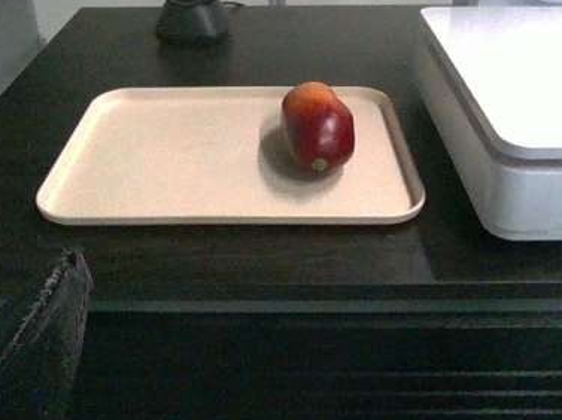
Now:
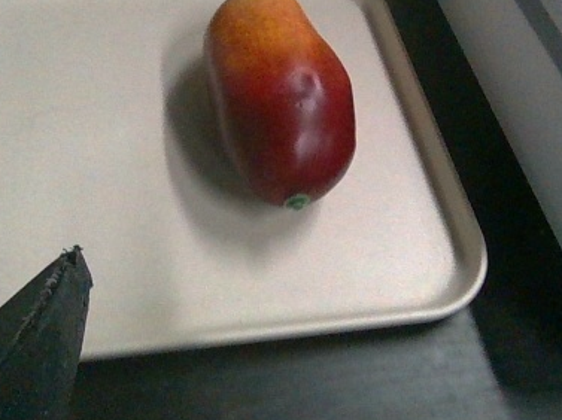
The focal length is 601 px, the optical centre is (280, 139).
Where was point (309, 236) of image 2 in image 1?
[330, 193]
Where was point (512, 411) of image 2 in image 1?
[430, 263]
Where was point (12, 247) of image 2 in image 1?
[179, 190]
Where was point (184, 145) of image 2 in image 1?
[268, 157]
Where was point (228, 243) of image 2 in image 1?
[286, 193]
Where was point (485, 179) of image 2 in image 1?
[436, 176]
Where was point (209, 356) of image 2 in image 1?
[271, 231]
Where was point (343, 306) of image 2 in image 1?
[343, 219]
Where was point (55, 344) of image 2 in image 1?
on the gripper
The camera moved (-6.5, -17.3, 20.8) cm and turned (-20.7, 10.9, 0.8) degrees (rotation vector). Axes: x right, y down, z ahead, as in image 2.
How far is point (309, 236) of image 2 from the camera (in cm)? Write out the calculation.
Same point in image 1: (330, 193)
Lens distortion: small
Without the rotation = (330, 193) rotated by (20.7, -10.9, -0.8) degrees = (213, -29)
Shift in y = -29 - 236 = -265 px
Pixels from centre = -29 - 139 = -168 px
Depth = (focal length * move down - pixels from centre * move ahead) / shift = (601 * (-17.3) - (-168) * 20.8) / (-265) = (-10397.3 - (-3494.4)) / (-265) = -6902.9 / (-265) = 26.0 cm
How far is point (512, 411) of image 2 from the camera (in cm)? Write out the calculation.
Same point in image 1: (430, 263)
Lens distortion: small
Without the rotation = (430, 263) rotated by (20.7, -10.9, -0.8) degrees = (311, 41)
Shift in y = 41 - 411 = -370 px
Pixels from centre = 41 - 139 = -98 px
Depth = (focal length * move down - pixels from centre * move ahead) / shift = (601 * (-17.3) - (-98) * 20.8) / (-370) = (-10397.3 - (-2038.4)) / (-370) = -8358.9 / (-370) = 22.6 cm
